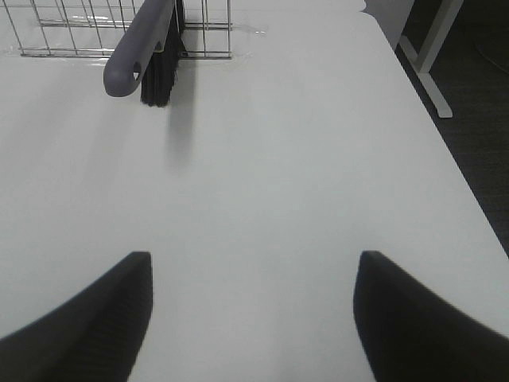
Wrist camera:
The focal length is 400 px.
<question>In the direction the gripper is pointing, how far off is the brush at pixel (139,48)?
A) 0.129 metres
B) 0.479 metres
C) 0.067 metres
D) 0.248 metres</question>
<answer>D)</answer>
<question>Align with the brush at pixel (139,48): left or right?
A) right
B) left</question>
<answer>B)</answer>
